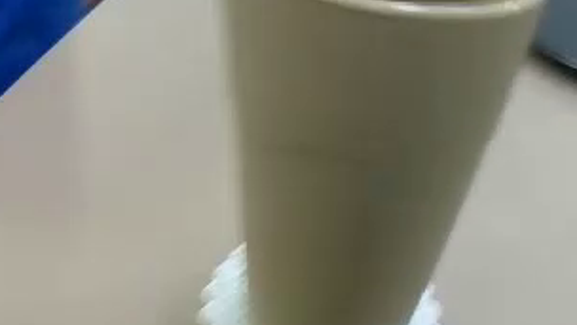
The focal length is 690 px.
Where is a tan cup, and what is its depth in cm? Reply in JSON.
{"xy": [382, 10], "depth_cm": 13.3}
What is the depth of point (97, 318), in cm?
27.6
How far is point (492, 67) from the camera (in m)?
0.147
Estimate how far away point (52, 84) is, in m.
0.398
